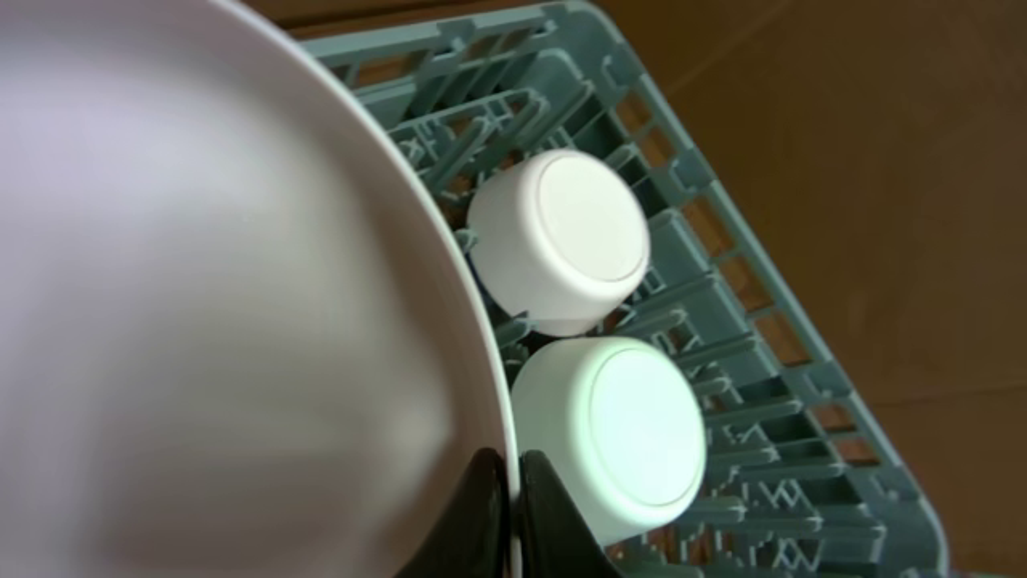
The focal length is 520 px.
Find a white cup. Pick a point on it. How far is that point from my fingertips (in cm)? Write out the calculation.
Where the fingertips would meet: at (507, 478), depth ≈ 9.5 cm
White cup: at (607, 415), depth ≈ 24.7 cm
Ahead = object depth − fingertip depth = 24.7 − 9.5 = 15.2 cm
Right of the fingertips ≈ 4.7 cm
Down from the fingertips ≈ 2.6 cm
Straight-line distance = √(ahead² + right² + down²) = √(15.2² + 4.7² + 2.6²) = 16.1 cm
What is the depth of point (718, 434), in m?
0.394
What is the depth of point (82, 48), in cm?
9.6
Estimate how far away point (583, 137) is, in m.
0.399
